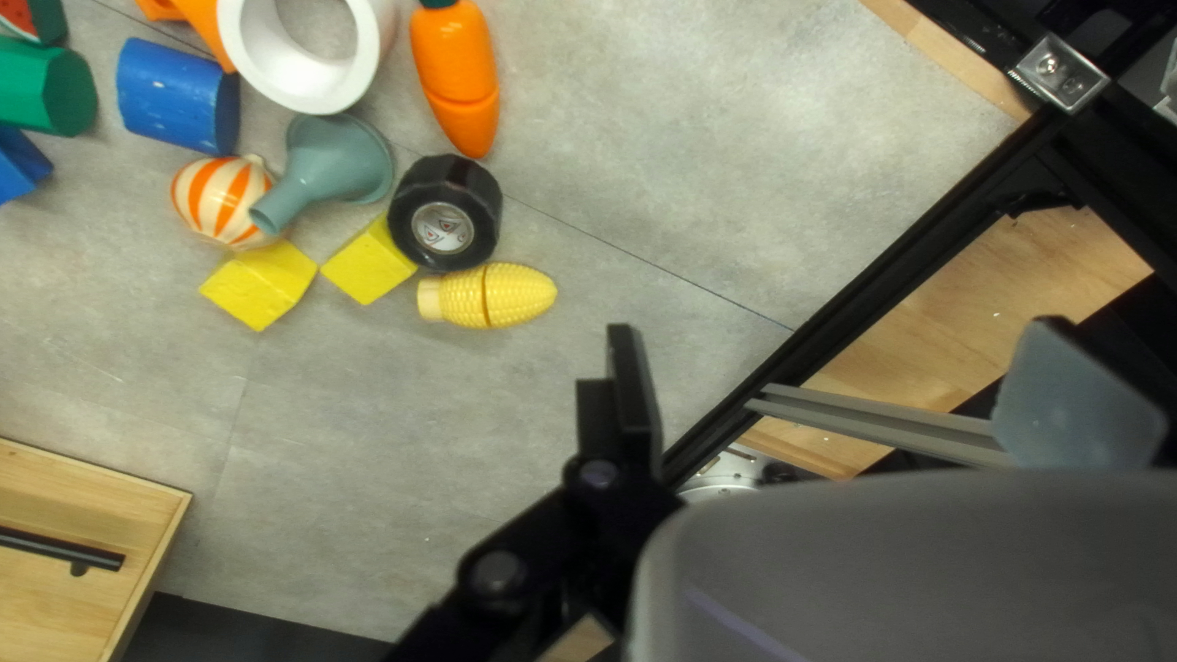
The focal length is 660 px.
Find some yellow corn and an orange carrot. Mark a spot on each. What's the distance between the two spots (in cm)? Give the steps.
Yellow corn: pixel (490, 296), depth ≈ 36.2 cm
Orange carrot: pixel (460, 73), depth ≈ 27.9 cm
Difference in the image plane ≈ 8.9 cm
Depth difference = 36.2 − 27.9 = 8.3 cm
Distance = √(difference in the image plane² + depth difference²) = √(8.9² + 8.3²) = 12.2 cm
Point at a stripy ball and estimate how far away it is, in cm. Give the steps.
Position in the image: (222, 197)
Opposite edges: (219, 158), (225, 244)
Apparent size = √((225 − 219)² + (244 − 158)²) = 86 px
Actual size ≈ 4.1 cm
Depth = focal length × actual size ÷ apparent size = 660 × 4.1 ÷ 86 = 31.5 cm
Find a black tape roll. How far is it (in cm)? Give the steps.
Position in the image: (442, 214)
Opposite edges: (392, 197), (498, 227)
Apparent size = √((498 − 392)² + (227 − 197)²) = 110 px
Actual size ≈ 5.3 cm
Depth = focal length × actual size ÷ apparent size = 660 × 5.3 ÷ 110 = 31.8 cm
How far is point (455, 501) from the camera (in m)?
0.561
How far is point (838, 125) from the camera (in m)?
0.323
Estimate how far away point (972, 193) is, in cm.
33.1
